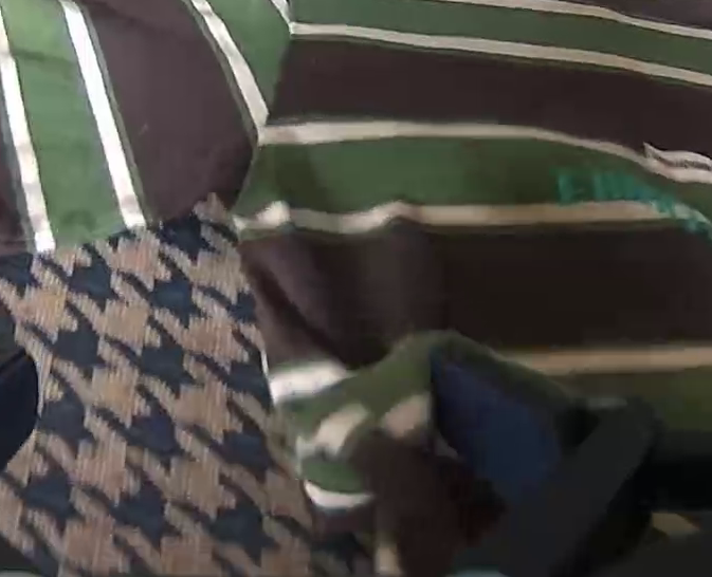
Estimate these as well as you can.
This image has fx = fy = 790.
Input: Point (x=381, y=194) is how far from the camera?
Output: 0.253 m
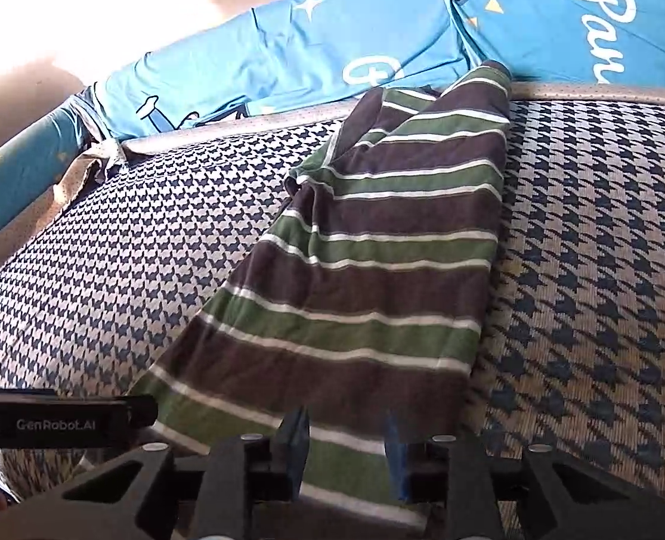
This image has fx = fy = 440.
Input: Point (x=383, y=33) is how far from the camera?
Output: 0.495 m
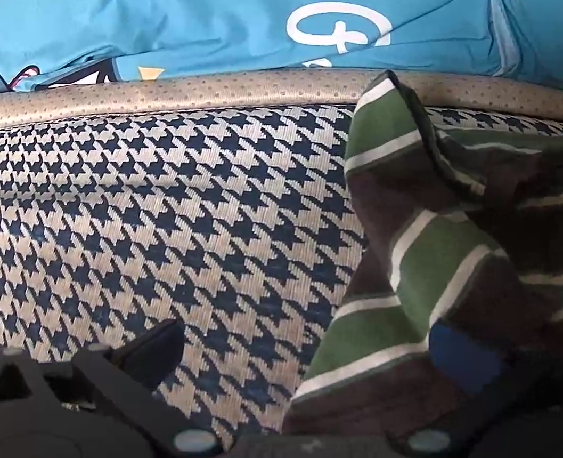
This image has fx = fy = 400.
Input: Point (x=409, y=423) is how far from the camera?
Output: 0.149 m
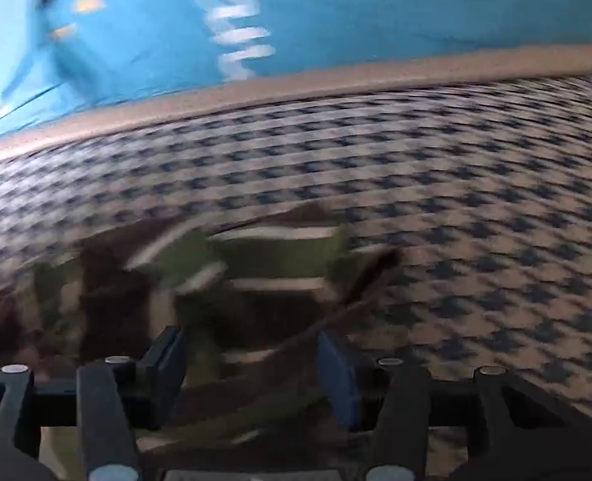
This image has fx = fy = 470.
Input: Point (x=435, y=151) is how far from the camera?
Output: 0.296 m
